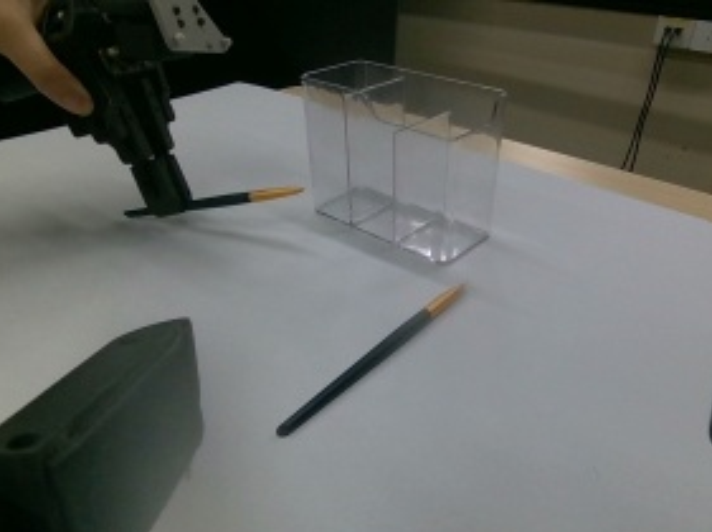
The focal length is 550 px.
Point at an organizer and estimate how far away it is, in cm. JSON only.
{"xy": [373, 158], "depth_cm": 35.0}
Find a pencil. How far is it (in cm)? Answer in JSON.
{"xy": [419, 323], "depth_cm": 30.4}
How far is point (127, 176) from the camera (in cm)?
46.8
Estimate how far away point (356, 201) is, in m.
0.382
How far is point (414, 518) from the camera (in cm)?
21.1
